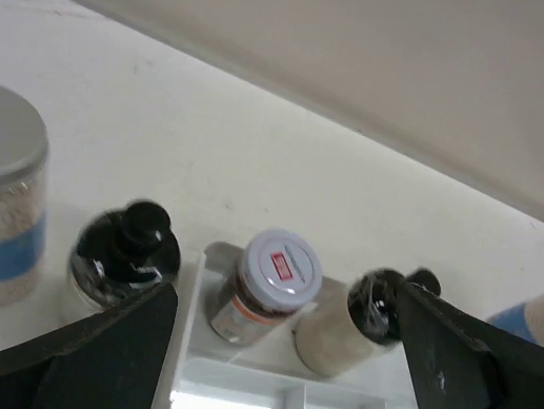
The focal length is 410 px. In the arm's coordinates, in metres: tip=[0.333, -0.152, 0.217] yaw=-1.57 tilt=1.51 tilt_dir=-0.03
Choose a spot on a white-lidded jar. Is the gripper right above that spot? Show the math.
White-lidded jar: at (276, 278)
Going straight down, the gripper lands at: (165, 401)
Offset right in the picture ≈ 0.047 m
Offset up in the picture ≈ 0.076 m
Picture right, in the arm's axes = (cos(yaw), sin(yaw)) = (cos(-1.57), sin(-1.57)) = (0.001, -1.000)
Picture up, in the arm's axes = (-sin(yaw), cos(yaw)) = (1.000, 0.001)
Move = offset right × picture right + offset up × picture up = 0.047 × (0.001, -1.000) + 0.076 × (1.000, 0.001) = (0.076, -0.047) m
Goal = tip + move = (0.333, -0.152) + (0.076, -0.047) = (0.409, -0.199) m
Distance to move = √(0.076² + (-0.047)²) = 0.089 m
Lined up (within 0.02 m)? 0.089 ≥ 0.02, so no
